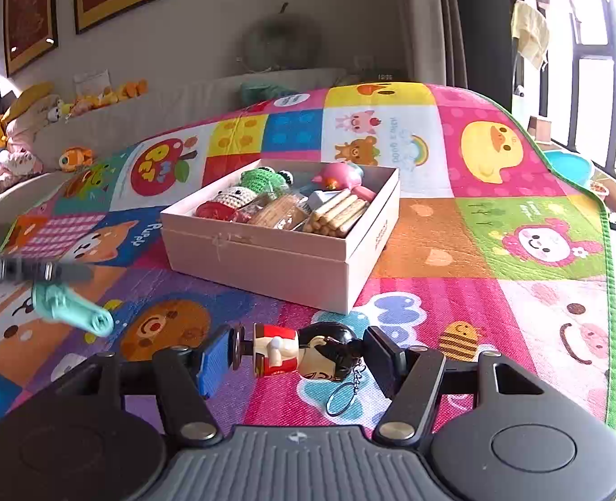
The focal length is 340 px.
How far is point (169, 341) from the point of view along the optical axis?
252 millimetres

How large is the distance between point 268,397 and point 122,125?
153.4 cm

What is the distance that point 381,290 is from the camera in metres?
0.294

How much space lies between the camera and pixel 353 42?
3.829ft

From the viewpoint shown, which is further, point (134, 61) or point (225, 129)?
point (134, 61)

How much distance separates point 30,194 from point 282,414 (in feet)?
5.402

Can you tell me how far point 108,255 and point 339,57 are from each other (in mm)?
1207

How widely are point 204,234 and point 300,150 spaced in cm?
28.6

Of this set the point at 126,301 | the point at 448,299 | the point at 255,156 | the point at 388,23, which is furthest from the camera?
the point at 388,23

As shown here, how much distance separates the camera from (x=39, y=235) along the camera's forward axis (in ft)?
1.741

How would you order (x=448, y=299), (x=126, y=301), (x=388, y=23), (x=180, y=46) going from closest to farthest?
1. (x=448, y=299)
2. (x=126, y=301)
3. (x=388, y=23)
4. (x=180, y=46)

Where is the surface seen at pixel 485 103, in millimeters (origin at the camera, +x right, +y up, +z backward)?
(327, 269, -509)

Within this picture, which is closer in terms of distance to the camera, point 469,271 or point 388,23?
point 469,271

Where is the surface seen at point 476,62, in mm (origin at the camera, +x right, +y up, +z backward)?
(540, 597, -845)

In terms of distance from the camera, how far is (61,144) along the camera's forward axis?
1.406 m

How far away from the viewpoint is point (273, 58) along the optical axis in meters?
1.172

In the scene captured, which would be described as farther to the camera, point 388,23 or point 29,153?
point 29,153

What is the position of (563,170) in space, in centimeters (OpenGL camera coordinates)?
(99.8, 31.3, -100.4)

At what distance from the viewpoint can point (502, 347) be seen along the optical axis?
0.216 metres

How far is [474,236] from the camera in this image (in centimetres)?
36.6

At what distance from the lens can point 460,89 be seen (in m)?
0.556

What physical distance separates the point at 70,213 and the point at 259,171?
0.473 metres

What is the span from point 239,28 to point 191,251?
133.6 cm
